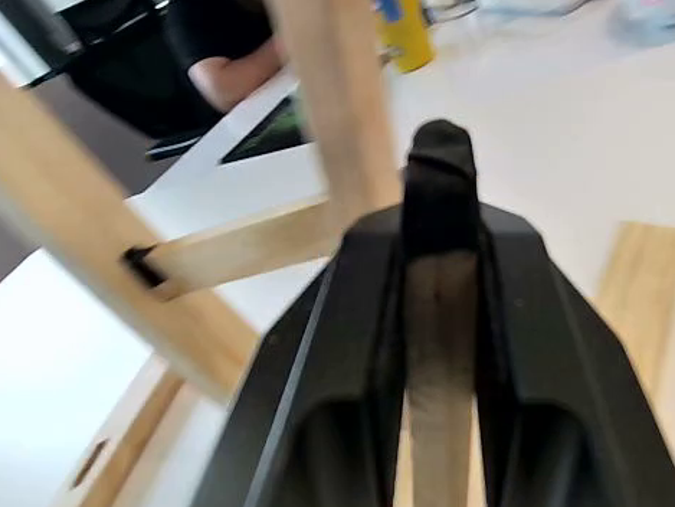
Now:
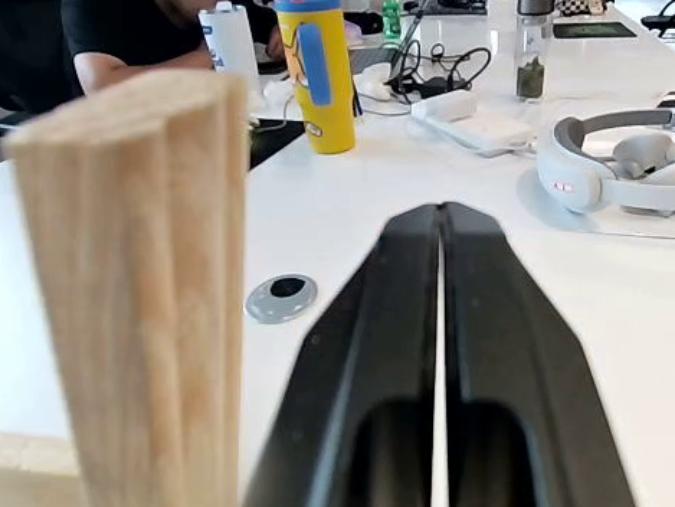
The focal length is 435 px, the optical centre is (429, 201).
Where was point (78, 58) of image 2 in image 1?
[192, 71]
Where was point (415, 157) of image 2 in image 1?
[494, 41]
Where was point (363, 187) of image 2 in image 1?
[452, 82]
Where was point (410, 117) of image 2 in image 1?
[480, 9]
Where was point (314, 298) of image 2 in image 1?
hidden
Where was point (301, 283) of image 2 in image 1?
hidden
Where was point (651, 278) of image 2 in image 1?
out of view
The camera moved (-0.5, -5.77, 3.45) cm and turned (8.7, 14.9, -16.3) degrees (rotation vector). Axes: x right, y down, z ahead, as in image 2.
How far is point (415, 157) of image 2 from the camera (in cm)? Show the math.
In image 1: (494, 41)
Lens distortion: small
Corrected for the turn = (494, 41) rotated by (-8.7, -14.9, 16.3) degrees = (412, 121)
Parallax in y = 121 − 157 = -36 px
Pixels from centre = 121 − 201 = -80 px
Depth = (focal length × move down − pixels from centre × move ahead) ÷ parallax = (435 × (-5.77) − (-80) × 3.45) ÷ (-36) = (-2509.95 − (-276)) ÷ (-36) = -2233.95 ÷ (-36) = 62.1 cm
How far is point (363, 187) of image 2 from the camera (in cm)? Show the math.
In image 1: (452, 82)
Lens distortion: small
Corrected for the turn = (452, 82) rotated by (-8.7, -14.9, 16.3) degrees = (363, 144)
Parallax in y = 144 − 187 = -43 px
Pixels from centre = 144 − 201 = -57 px
Depth = (focal length × move down − pixels from centre × move ahead) ÷ parallax = (435 × (-5.77) − (-57) × 3.45) ÷ (-43) = (-2509.95 − (-196.65)) ÷ (-43) = -2313.3 ÷ (-43) = 53.8 cm
